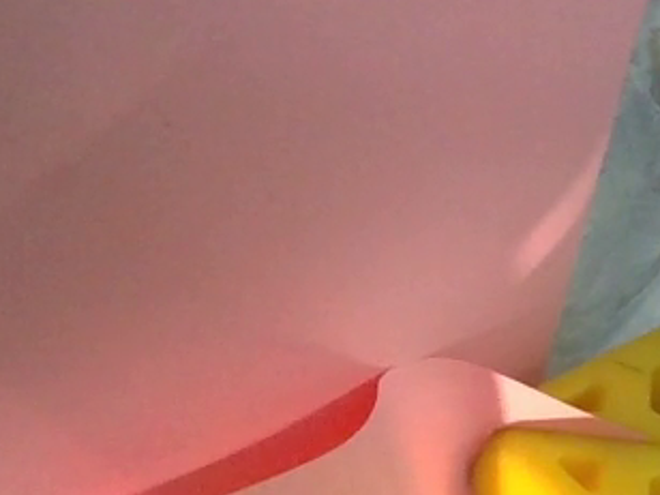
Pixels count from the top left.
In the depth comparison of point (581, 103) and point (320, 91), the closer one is point (320, 91).
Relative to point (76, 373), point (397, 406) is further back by 3.4 cm.
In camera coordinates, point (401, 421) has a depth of 10.7 cm.
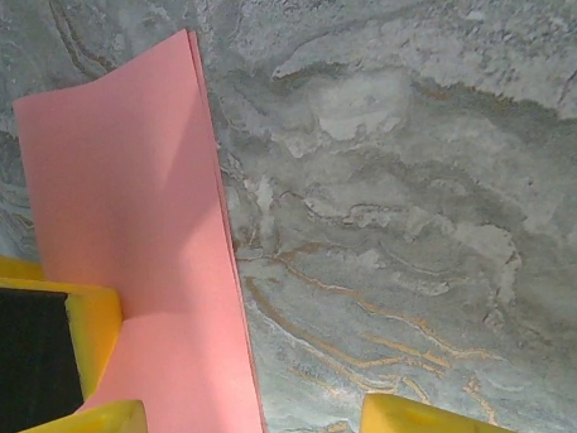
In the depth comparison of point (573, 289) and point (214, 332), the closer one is point (573, 289).
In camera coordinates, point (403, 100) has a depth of 11.7 cm.
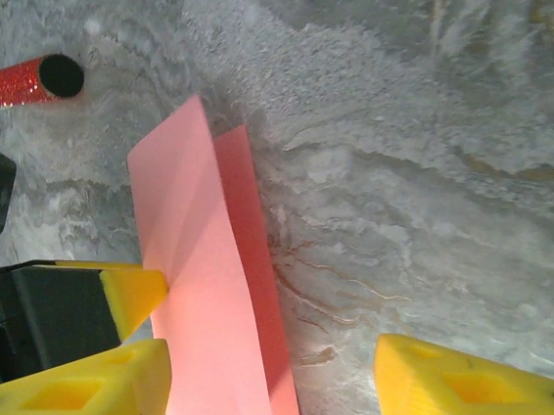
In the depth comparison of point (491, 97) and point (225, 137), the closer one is point (491, 97).
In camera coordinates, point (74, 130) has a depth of 36.4 cm.
